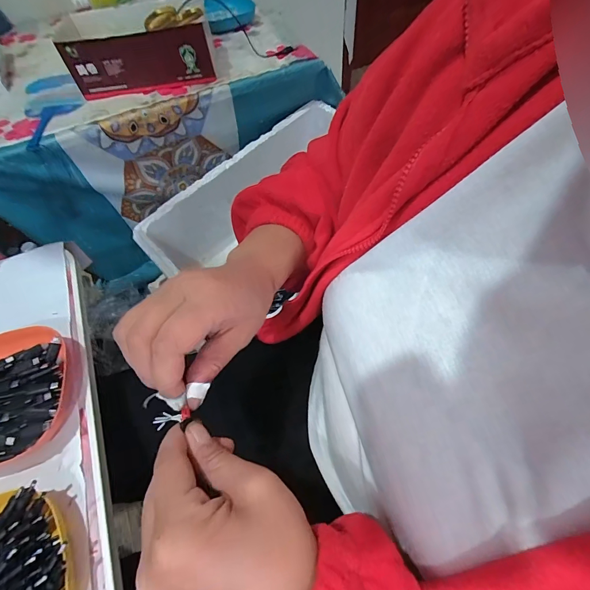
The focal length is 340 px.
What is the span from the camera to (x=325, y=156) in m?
0.342

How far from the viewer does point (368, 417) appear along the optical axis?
8.90 inches

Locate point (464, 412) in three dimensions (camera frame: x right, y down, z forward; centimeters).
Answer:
(9.1, 6.2, 18.0)

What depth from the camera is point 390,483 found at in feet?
0.678

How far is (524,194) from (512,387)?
98 mm

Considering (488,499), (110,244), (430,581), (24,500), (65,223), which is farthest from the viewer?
(110,244)

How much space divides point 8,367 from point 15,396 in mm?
47

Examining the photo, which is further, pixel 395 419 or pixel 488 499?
pixel 395 419

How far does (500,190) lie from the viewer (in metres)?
0.178

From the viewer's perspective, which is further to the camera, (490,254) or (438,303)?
(438,303)

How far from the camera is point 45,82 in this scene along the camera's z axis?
0.658 meters

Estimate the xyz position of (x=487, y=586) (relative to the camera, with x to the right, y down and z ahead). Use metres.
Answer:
(0.088, 0.133, 0.154)

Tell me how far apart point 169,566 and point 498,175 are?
0.784ft

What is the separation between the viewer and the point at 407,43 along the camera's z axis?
0.784ft

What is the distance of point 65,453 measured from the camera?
32.2cm

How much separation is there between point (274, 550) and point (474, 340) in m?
0.148

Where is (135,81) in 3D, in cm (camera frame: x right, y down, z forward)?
(-28.9, -38.8, 61.5)

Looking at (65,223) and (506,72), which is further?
(65,223)

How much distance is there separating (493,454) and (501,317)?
2.70 inches

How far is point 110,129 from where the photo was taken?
1.954 ft

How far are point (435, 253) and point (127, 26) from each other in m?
0.647

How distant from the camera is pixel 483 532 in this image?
161 millimetres

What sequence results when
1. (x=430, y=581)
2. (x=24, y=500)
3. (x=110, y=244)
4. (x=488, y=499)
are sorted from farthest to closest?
(x=110, y=244) → (x=24, y=500) → (x=430, y=581) → (x=488, y=499)
